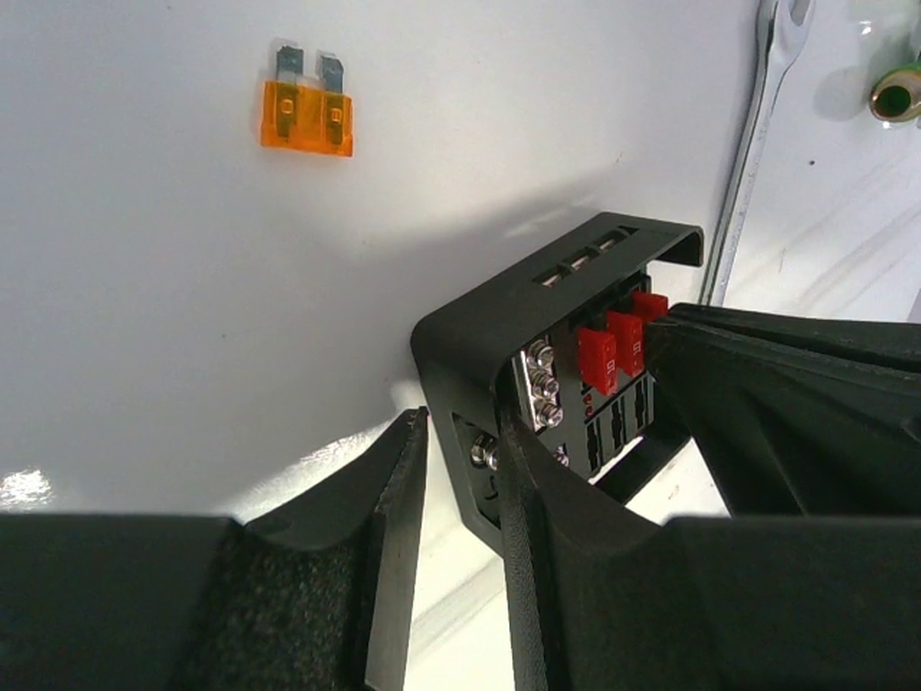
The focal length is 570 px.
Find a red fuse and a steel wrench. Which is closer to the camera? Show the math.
Red fuse: at (596, 344), depth ≈ 15.0 cm
Steel wrench: at (785, 20), depth ≈ 21.2 cm
Comparison: 15.0 < 21.2
Answer: red fuse
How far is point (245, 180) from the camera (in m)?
0.11
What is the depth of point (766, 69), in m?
0.21
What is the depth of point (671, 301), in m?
0.23
